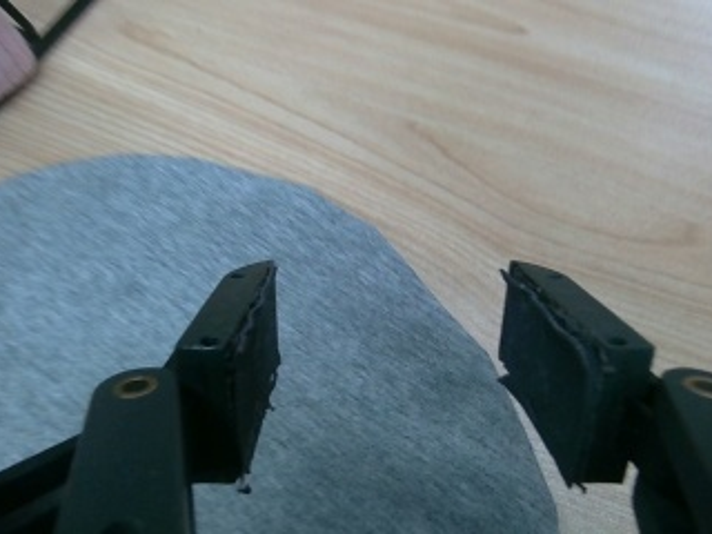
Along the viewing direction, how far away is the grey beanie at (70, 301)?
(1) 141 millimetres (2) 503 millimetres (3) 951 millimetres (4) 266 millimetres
(1) 141 millimetres
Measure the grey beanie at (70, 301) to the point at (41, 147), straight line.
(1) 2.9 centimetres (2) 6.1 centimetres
(2) 6.1 centimetres
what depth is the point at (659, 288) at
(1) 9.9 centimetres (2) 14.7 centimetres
(2) 14.7 centimetres
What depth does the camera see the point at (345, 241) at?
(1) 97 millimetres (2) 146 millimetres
(2) 146 millimetres
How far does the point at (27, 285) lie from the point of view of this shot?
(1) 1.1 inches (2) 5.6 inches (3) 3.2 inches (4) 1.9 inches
(2) 5.6 inches
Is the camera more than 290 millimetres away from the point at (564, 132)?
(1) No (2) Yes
(1) No
